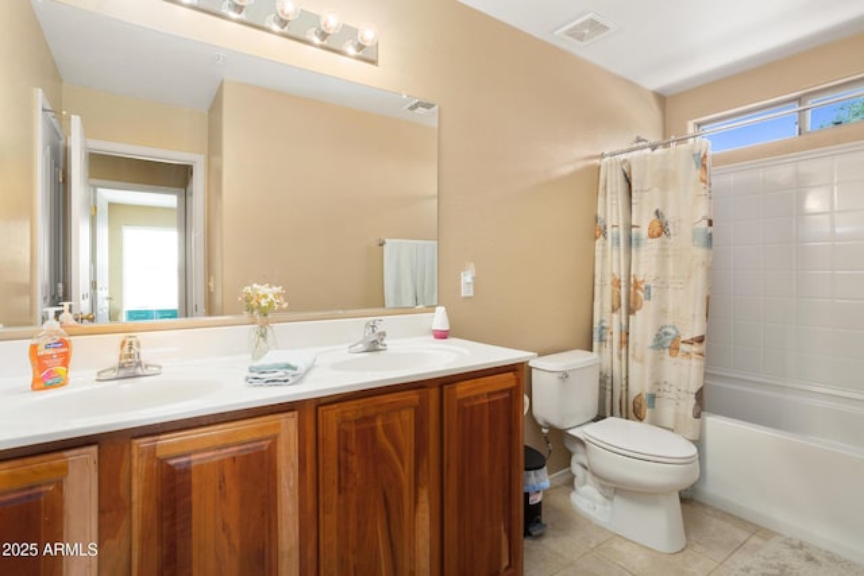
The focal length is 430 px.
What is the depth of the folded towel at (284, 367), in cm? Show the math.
Endpoints: (247, 367), (312, 367)
True size ≈ 17.9 cm
Size in pixels = 312 - 247 = 65 px
Depth = focal length · true size / size in pixels = 430 · 17.9 / 65 = 118.4 cm
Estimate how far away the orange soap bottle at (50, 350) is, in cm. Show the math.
Endpoints: (49, 318), (48, 389)
True size ≈ 18.4 cm
Size in pixels = √((49 - 48)² + (389 - 318)²) = 71 px
Depth = focal length · true size / size in pixels = 430 · 18.4 / 71 = 111.4 cm
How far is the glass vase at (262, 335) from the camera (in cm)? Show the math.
Endpoints: (262, 315), (258, 360)
True size ≈ 15.4 cm
Size in pixels = √((262 - 258)² + (360 - 315)²) = 45 px
Depth = focal length · true size / size in pixels = 430 · 15.4 / 45 = 147.2 cm
